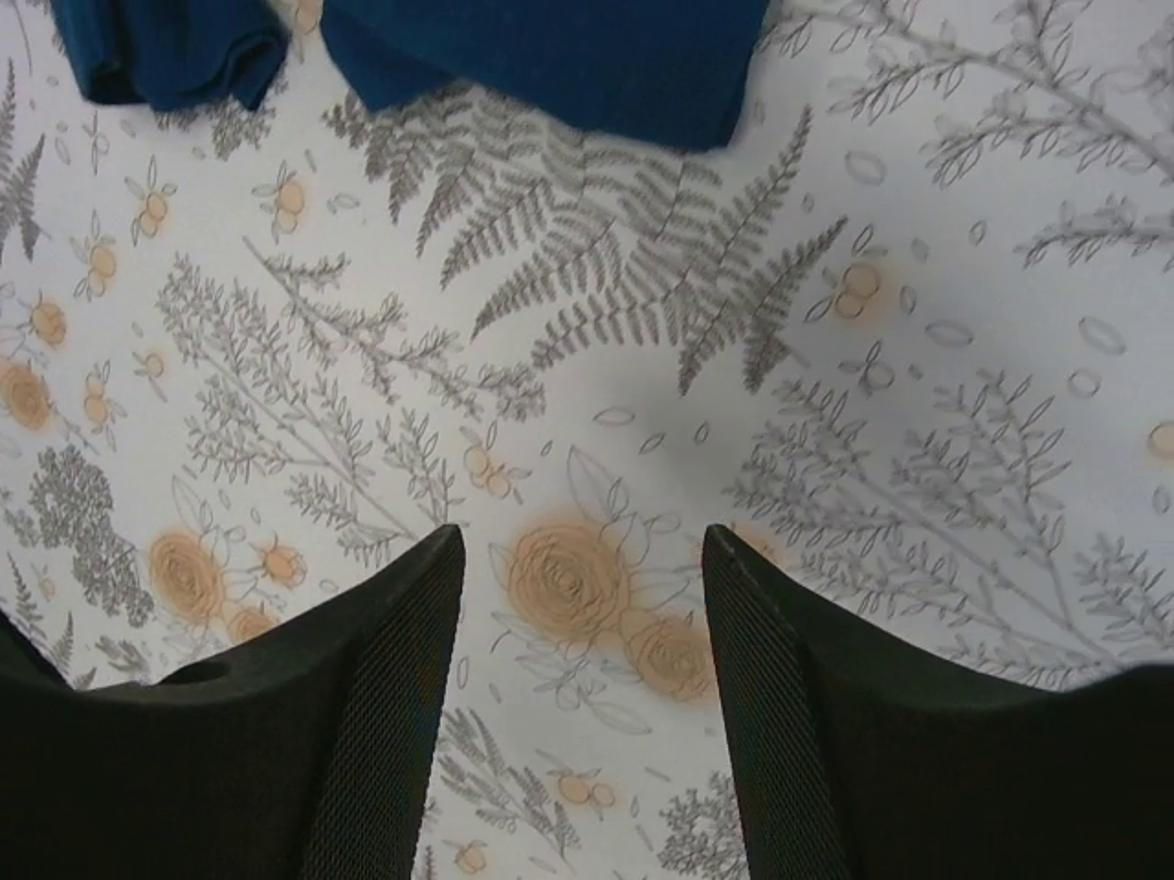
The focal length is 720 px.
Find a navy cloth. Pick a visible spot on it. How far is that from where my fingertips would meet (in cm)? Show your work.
Where the fingertips would meet: at (580, 540), depth ≈ 14.9 cm
Navy cloth: at (160, 54), depth ≈ 21.4 cm
Forward = object depth - fingertip depth = 21.4 - 14.9 = 6.5 cm
Right of the fingertips ≈ -12.7 cm
Down from the fingertips ≈ -13.8 cm
Straight-line distance = √(forward² + right² + down²) = √(6.5² + (-12.7)² + (-13.8)²) = 19.8 cm
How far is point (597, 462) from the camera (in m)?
0.216
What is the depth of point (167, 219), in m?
0.253
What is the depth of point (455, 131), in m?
0.207
